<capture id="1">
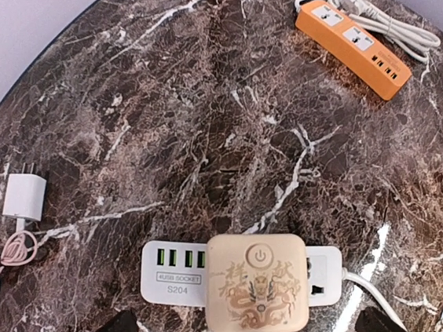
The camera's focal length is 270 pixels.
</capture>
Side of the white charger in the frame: left.
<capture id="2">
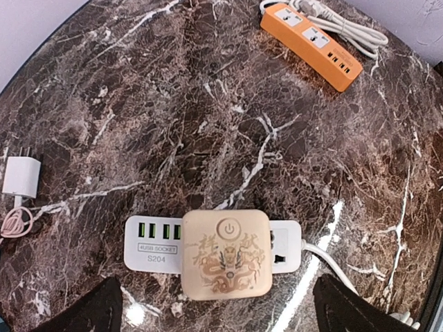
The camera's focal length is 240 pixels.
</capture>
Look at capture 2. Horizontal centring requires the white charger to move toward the right.
